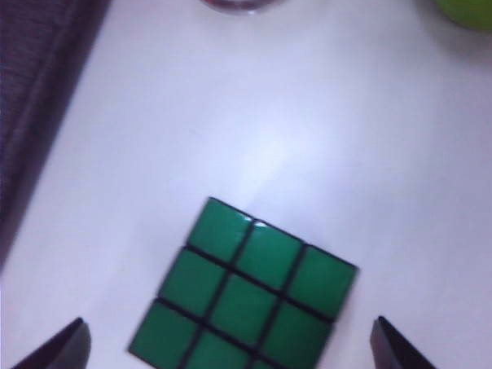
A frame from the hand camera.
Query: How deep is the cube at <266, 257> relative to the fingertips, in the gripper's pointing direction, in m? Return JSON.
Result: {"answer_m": 0.031}
